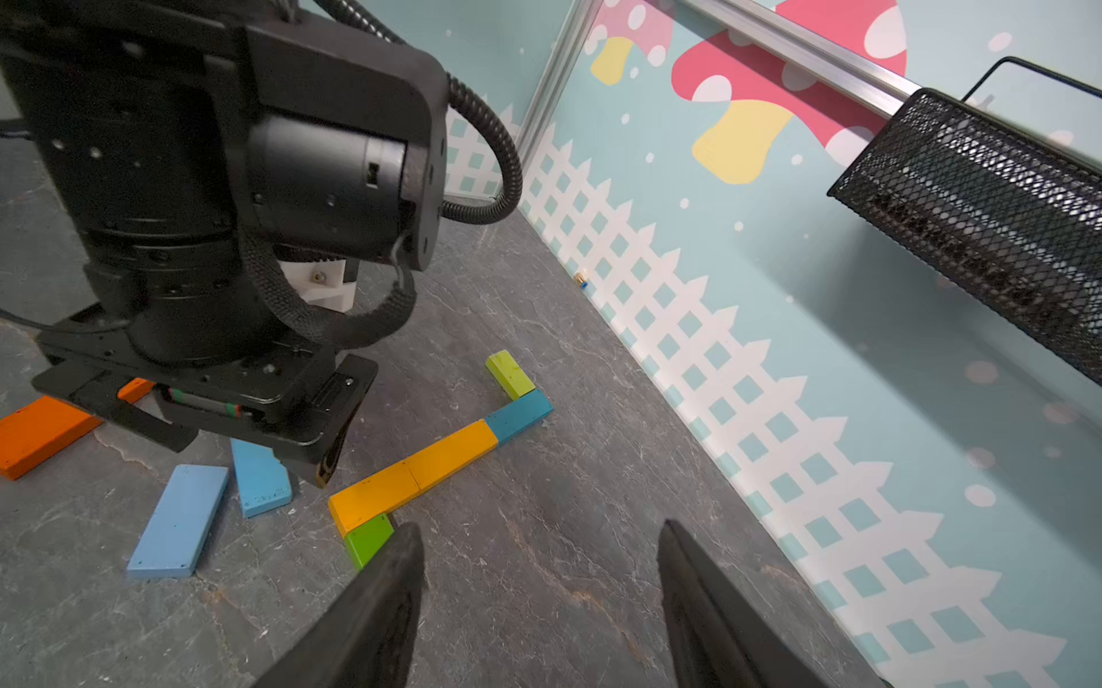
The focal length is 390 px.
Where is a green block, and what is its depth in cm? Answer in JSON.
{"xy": [503, 366], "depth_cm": 46.4}
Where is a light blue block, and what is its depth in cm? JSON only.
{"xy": [530, 409], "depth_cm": 43.7}
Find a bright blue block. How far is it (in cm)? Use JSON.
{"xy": [170, 546], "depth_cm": 23.2}
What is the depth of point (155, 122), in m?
0.117
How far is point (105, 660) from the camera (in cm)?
20.3
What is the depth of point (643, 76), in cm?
62.3
